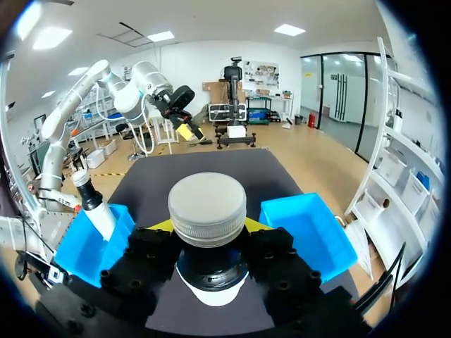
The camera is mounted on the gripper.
[request] Width across the cap at (208, 204), please.
[reply] 0.042 metres
